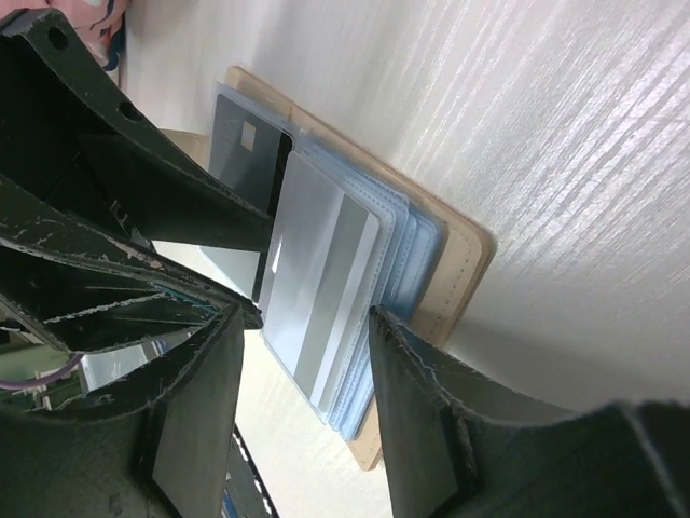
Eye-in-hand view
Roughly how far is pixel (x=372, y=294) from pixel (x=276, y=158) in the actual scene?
About 76 millimeters.

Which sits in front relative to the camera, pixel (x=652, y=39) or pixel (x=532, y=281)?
Pixel (x=652, y=39) is in front.

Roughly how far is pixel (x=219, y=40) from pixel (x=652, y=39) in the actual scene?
roughly 192 millimeters

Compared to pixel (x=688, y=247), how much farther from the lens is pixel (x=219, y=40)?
About 134 millimeters.

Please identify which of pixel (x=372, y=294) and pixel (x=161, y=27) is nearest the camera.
That would be pixel (x=372, y=294).

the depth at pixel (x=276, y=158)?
About 190 millimeters from the camera.

